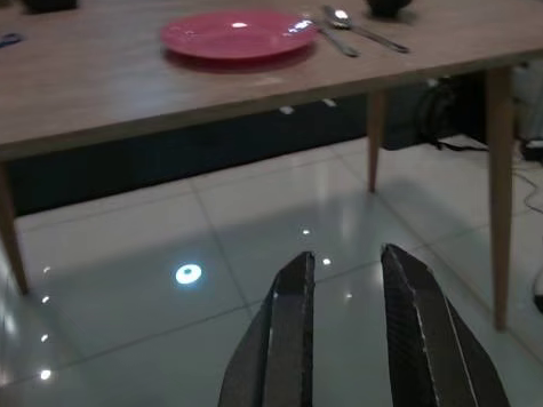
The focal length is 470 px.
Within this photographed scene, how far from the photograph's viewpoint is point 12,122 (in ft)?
1.629

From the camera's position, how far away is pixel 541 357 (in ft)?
3.373

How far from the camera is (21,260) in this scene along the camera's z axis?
1.174 metres

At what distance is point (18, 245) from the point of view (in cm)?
114.8

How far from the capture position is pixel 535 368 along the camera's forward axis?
1004 mm

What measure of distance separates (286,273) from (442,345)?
0.036 meters

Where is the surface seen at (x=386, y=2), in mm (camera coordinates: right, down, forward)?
(193, -336, 767)

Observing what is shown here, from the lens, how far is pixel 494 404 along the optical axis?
6.5 centimetres

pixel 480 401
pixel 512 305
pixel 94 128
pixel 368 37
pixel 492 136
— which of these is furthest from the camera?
pixel 512 305

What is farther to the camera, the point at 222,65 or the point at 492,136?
the point at 492,136

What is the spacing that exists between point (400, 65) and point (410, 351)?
572 millimetres

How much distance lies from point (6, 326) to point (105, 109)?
87.1cm

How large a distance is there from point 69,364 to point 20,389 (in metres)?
0.099

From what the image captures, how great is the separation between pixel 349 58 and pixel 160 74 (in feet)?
0.794

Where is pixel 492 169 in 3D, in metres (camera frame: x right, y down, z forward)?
(0.452, -0.069, 0.923)

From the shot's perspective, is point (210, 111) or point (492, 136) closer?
point (210, 111)

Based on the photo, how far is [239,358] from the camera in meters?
0.079

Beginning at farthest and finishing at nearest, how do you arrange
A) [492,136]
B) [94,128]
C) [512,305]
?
[512,305], [492,136], [94,128]

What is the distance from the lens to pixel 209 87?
0.545 meters

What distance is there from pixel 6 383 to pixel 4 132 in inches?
30.40

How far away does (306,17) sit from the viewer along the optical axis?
2.529 feet

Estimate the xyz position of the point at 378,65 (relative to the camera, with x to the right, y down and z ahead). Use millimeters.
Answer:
(139, -178, 593)

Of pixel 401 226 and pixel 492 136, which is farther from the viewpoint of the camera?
pixel 401 226
